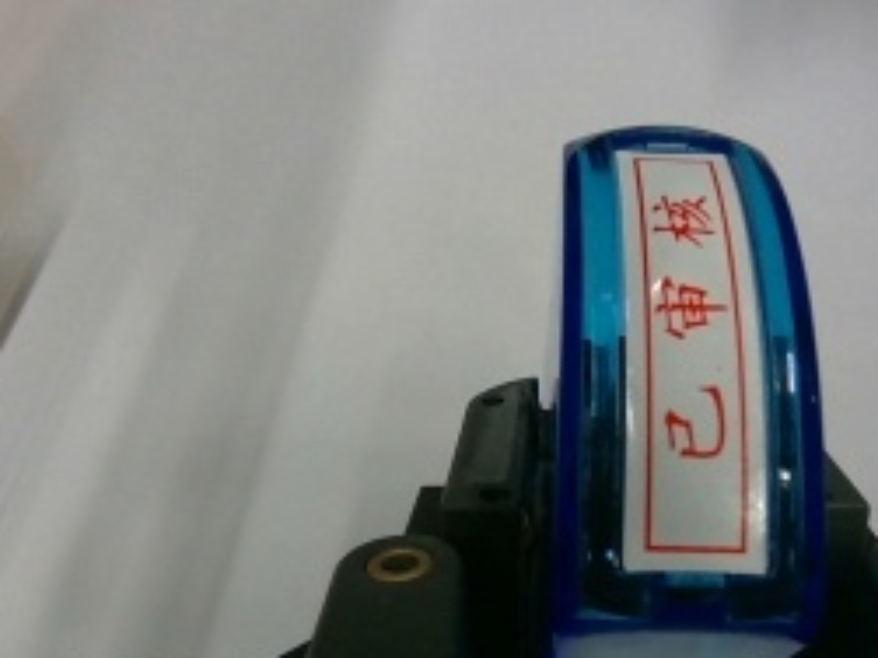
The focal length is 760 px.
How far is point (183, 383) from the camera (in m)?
0.169
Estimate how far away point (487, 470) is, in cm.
8.6
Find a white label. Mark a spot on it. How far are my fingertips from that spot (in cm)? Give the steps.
Where the fingertips would meet: pixel (614, 471), depth ≈ 11.4 cm
White label: pixel (694, 393), depth ≈ 7.3 cm
Ahead = object depth - fingertip depth = 7.3 - 11.4 = -4.1 cm
Right of the fingertips ≈ 0.4 cm
Down from the fingertips ≈ -1.0 cm
Straight-line distance = √(ahead² + right² + down²) = √((-4.1)² + 0.4² + (-1.0)²) = 4.2 cm
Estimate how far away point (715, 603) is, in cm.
6.9
